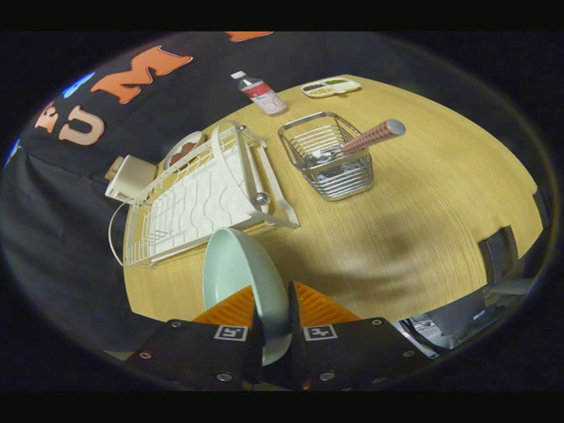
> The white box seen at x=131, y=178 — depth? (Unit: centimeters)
The white box seen at x=131, y=178 sits about 51.1 centimeters away.
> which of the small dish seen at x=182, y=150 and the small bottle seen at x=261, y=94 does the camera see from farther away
The small dish, it's more distant.
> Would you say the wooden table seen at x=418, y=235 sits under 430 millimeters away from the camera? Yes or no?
yes
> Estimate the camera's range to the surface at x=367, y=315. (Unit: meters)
I'd say 0.188 meters.
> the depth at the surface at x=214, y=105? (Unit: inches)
The depth is 22.2 inches.
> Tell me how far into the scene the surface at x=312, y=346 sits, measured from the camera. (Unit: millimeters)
60 millimeters, roughly.
